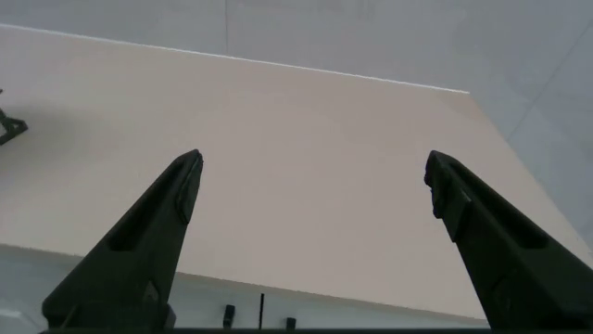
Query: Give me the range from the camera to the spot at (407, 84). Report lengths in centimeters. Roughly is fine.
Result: roughly 68 cm
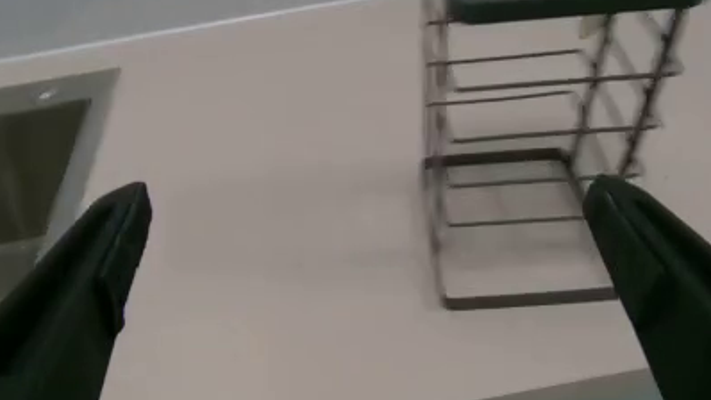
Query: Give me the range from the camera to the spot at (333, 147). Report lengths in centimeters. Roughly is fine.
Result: roughly 52 cm
